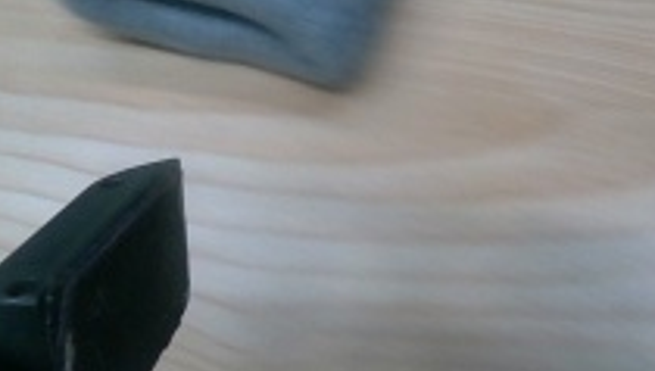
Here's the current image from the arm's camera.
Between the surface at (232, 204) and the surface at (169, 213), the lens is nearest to the surface at (169, 213).
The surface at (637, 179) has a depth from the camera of 153 millimeters.
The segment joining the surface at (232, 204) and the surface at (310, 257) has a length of 24 millimeters.
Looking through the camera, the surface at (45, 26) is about 204 millimeters away.
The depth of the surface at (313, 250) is 154 millimeters.
